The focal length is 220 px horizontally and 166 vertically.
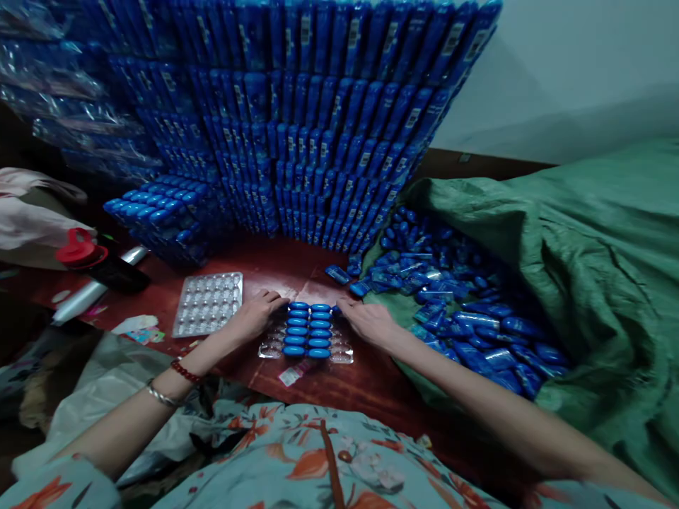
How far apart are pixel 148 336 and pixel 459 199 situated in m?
0.719

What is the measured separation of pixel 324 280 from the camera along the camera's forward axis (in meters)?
0.533

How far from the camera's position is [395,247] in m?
0.591

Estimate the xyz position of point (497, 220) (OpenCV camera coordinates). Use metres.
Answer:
(0.280, -0.082, 0.445)

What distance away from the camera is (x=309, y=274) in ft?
1.771

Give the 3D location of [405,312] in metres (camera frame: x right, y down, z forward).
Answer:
(0.137, 0.165, 0.502)

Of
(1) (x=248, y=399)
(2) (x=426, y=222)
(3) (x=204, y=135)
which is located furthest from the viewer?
(2) (x=426, y=222)

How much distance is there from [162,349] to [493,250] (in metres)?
0.696

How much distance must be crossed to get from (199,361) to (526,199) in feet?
2.028

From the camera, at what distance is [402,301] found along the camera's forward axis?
52.0cm

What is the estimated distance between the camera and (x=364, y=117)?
29.8 centimetres

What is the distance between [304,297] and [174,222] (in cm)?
32.9

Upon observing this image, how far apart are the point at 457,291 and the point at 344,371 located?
1.031ft

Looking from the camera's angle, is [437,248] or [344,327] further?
[437,248]

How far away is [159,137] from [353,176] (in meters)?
0.369

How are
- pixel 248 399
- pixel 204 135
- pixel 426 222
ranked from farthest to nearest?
pixel 426 222 → pixel 248 399 → pixel 204 135

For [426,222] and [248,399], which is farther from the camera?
[426,222]

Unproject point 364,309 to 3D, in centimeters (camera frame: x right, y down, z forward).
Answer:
(3.7, 12.0, 37.4)

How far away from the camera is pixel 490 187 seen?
18.55 inches

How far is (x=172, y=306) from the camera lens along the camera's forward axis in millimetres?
435

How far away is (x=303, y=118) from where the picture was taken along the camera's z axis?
12.53 inches

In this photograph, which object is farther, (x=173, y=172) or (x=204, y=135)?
(x=173, y=172)

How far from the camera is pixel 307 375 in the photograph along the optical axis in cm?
39.1
